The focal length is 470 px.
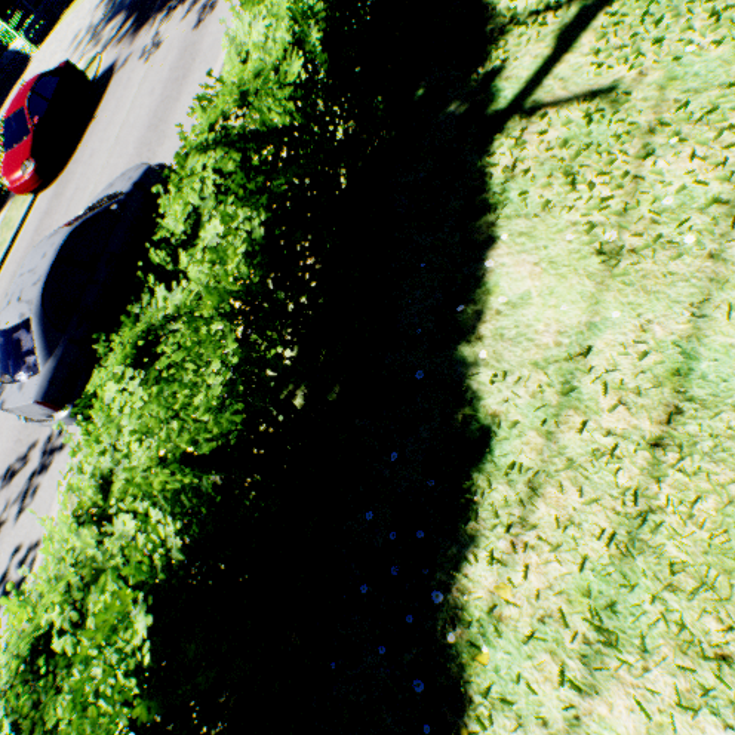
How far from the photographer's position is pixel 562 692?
10.1ft

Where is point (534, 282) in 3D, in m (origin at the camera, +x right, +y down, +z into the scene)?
(1.46, -0.76, 4.29)

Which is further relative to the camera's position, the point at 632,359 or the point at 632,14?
the point at 632,14

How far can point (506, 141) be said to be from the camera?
510 cm

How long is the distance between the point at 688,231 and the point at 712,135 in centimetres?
98

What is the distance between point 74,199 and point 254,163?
1128 centimetres

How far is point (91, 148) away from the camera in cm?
1349

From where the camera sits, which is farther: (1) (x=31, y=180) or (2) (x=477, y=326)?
(1) (x=31, y=180)

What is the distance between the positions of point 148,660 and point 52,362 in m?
5.18

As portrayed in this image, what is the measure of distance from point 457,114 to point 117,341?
4.60 metres

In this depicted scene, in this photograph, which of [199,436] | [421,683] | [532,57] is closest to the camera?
[199,436]

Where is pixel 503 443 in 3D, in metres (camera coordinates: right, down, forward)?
(1.07, 0.61, 3.88)

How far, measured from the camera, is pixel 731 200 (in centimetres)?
370

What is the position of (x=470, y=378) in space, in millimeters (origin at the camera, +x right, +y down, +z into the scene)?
(893, 93, 4248)

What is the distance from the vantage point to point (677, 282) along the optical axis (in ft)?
12.1

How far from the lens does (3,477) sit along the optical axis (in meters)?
8.27

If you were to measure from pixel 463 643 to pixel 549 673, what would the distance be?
58 centimetres

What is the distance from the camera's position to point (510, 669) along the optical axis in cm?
328

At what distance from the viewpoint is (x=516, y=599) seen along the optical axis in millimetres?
3416

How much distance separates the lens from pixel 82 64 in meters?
18.7

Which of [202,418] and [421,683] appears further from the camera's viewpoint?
[421,683]

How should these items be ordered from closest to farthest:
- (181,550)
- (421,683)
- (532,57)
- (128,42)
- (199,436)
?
(181,550)
(199,436)
(421,683)
(532,57)
(128,42)

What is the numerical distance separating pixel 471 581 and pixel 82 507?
2866 mm
